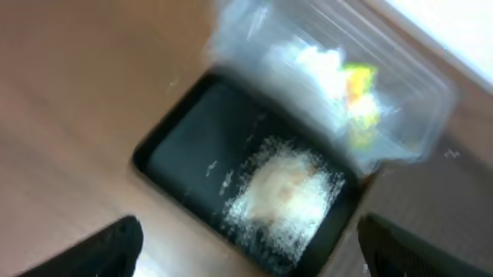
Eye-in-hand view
Operator: How far off are the gripper fingertips from the rice scraps at column 285, row 191?
A) 27 centimetres
B) 53 centimetres
Robot: A) 27 centimetres
Operator: How far left or right should I steer the arm to line up with the black tray at column 185, row 154?
A) left: 9 centimetres
B) right: 9 centimetres
Robot: A) left: 9 centimetres
Operator: Tool tip moves 10 centimetres along its heading. Still short of the black tray at column 185, row 154 afterwards?
A) No
B) Yes
Robot: B) Yes
